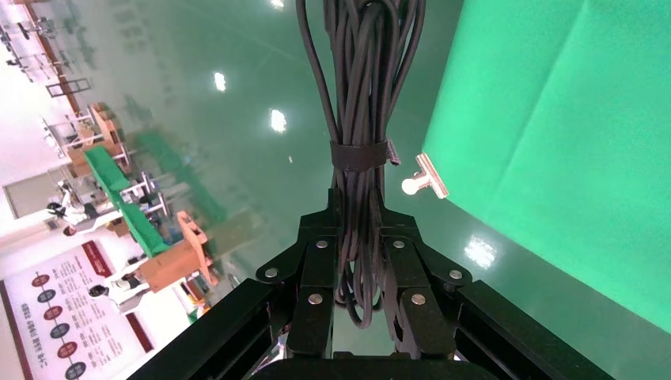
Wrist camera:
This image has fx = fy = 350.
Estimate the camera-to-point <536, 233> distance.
approx. 446 mm
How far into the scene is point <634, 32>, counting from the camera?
approx. 301 mm
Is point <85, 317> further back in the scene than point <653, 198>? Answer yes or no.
yes
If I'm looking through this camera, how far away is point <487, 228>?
approx. 495 mm
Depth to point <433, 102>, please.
approx. 466 mm
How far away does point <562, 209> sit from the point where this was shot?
approx. 409 mm
